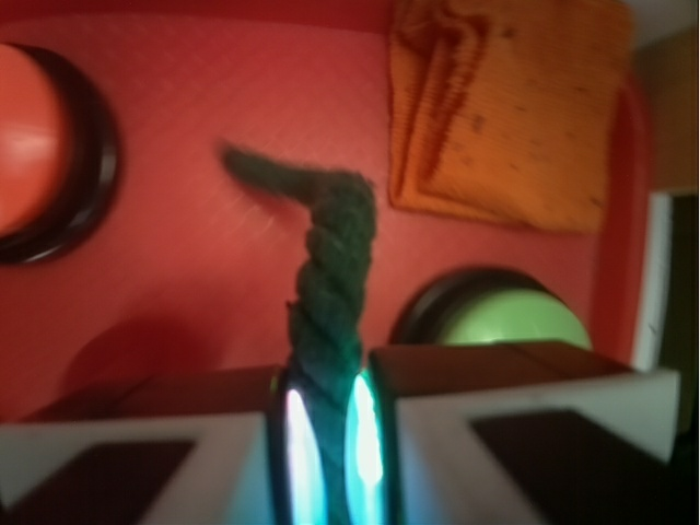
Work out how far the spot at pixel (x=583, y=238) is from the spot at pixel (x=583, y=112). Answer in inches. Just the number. 2.3
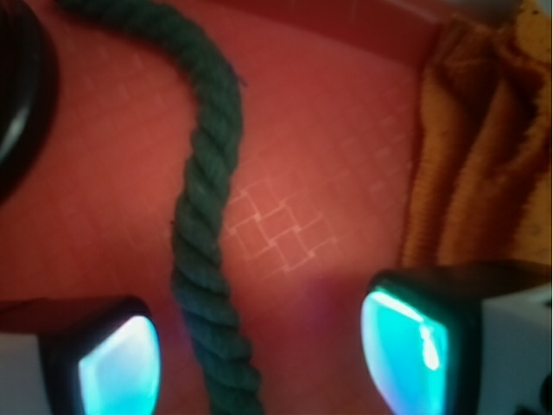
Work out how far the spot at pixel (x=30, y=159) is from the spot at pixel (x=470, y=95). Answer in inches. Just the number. 5.2
